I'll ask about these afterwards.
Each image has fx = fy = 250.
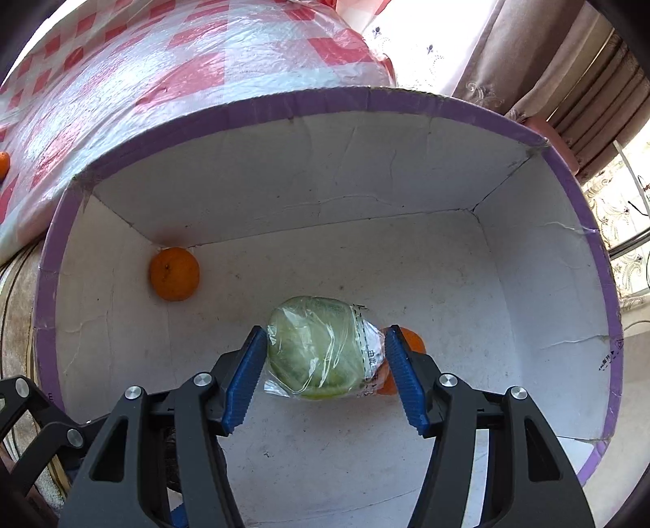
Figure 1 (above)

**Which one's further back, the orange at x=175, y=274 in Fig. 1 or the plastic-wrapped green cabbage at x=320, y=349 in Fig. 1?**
the orange

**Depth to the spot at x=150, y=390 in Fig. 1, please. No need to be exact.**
approximately 116 mm

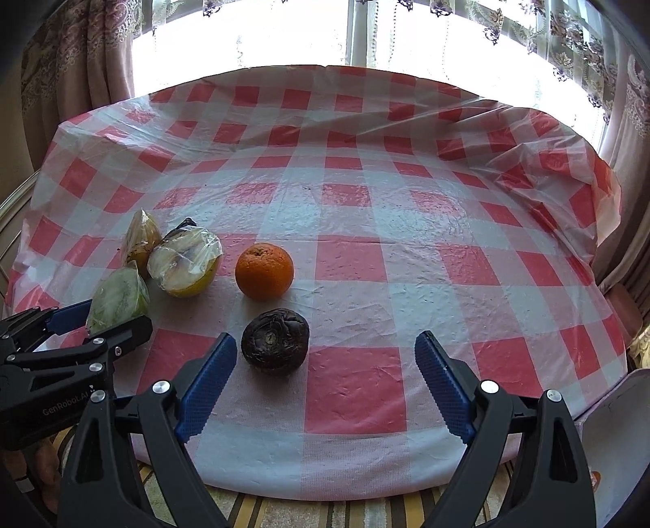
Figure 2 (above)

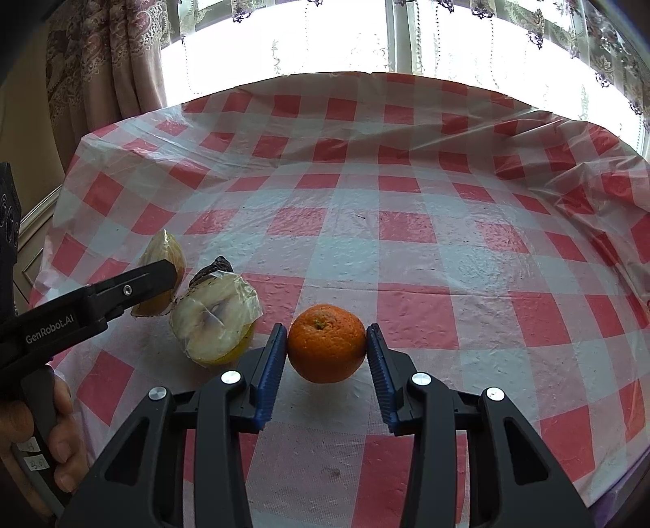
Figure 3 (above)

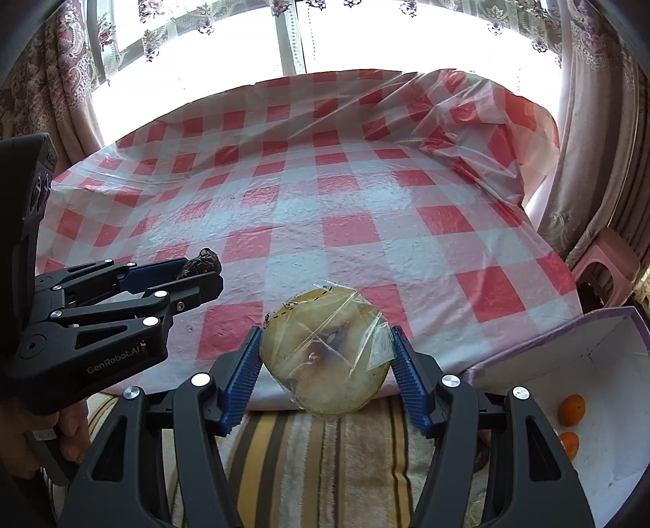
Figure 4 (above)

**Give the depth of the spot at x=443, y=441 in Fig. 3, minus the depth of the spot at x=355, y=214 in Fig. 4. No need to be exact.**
-235 mm

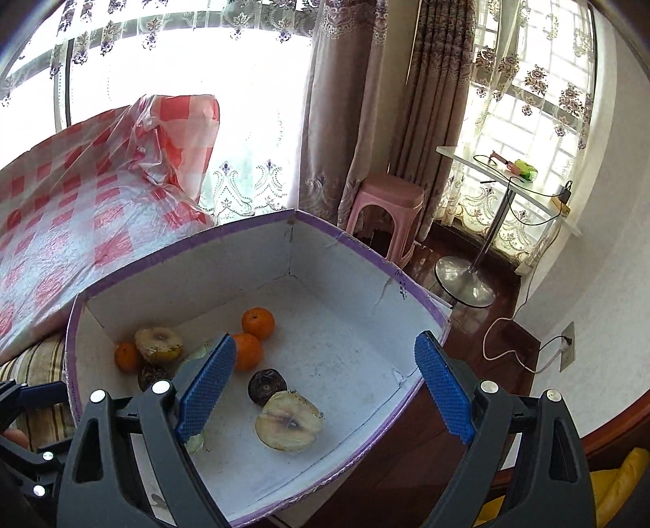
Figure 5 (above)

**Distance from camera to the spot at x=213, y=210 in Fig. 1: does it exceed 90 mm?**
yes

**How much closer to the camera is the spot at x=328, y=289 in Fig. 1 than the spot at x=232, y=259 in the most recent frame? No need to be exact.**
122 mm

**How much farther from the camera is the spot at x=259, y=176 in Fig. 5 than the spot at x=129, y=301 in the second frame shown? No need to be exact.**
934 mm

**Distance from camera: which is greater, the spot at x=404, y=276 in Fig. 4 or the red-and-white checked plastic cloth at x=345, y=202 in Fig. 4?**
the red-and-white checked plastic cloth at x=345, y=202 in Fig. 4

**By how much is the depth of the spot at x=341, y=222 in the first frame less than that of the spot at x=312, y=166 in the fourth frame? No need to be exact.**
205 mm

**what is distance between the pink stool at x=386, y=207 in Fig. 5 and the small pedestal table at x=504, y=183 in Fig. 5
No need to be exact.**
approximately 507 mm

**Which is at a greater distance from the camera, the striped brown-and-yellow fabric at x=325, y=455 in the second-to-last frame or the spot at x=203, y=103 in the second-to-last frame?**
the spot at x=203, y=103 in the second-to-last frame

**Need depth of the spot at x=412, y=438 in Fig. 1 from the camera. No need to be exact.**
approximately 150 mm

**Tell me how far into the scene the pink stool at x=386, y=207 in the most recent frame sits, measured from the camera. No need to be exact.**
approximately 1015 mm

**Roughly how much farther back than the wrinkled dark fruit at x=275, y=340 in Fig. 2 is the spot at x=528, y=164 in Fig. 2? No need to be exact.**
approximately 166 mm

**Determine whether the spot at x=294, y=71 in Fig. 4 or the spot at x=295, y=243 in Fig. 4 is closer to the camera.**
the spot at x=295, y=243 in Fig. 4

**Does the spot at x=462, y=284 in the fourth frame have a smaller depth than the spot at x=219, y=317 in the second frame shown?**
no

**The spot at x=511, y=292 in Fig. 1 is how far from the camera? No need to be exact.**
approximately 182 mm

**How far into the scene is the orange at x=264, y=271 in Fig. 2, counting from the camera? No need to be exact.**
approximately 155 mm

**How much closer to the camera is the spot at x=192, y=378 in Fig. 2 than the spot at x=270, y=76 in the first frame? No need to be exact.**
22 mm

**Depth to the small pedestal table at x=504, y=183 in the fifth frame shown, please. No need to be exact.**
approximately 711 mm

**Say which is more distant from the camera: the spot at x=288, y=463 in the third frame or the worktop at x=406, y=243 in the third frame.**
the worktop at x=406, y=243 in the third frame

